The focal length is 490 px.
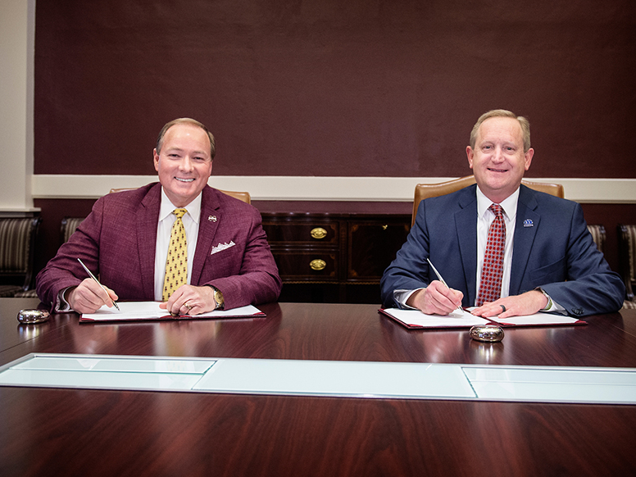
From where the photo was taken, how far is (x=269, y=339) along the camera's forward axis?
1114 mm

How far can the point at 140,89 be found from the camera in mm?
4095

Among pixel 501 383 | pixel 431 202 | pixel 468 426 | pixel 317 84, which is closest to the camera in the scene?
pixel 468 426

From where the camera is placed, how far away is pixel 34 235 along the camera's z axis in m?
3.91

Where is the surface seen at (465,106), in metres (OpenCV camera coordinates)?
(1.21, -1.08, 3.98)

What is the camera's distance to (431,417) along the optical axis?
2.18 ft

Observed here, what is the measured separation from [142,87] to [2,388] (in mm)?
3766

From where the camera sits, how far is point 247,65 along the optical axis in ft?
13.3

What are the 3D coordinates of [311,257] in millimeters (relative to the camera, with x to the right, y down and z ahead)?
(-43, 135, 3428)

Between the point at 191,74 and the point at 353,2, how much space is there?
146 cm

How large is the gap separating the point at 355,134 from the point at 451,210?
2.14m

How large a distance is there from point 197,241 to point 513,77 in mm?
3183

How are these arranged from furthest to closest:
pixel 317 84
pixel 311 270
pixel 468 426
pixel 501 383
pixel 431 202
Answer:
pixel 317 84 → pixel 311 270 → pixel 431 202 → pixel 501 383 → pixel 468 426

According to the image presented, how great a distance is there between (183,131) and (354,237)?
5.41ft

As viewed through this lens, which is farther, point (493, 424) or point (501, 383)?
point (501, 383)

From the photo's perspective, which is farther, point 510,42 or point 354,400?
point 510,42

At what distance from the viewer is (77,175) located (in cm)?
412

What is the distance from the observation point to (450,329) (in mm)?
1227

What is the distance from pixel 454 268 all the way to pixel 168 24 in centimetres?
333

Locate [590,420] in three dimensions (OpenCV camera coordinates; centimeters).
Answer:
(37, 25, 66)

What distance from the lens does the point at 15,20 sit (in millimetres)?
4016

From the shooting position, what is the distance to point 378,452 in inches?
22.5
